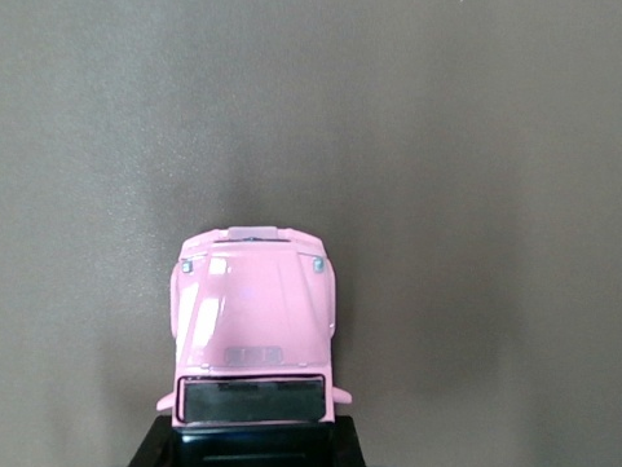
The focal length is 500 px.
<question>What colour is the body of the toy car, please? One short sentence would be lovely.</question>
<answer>The toy car's body is pink.</answer>
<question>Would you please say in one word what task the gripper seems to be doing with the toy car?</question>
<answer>Grasping</answer>
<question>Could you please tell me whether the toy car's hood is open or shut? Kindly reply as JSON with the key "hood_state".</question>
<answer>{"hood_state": "shut"}</answer>
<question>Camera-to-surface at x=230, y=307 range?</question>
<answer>Approximately 0.144 m.</answer>
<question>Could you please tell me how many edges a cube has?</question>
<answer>Twelve edges</answer>
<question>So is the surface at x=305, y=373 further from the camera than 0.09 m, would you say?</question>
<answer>yes</answer>
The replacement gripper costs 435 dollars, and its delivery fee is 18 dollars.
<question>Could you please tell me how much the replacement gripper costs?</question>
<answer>435 dollars</answer>
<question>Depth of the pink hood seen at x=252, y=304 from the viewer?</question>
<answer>Roughly 0.145 m from the viewpoint.</answer>
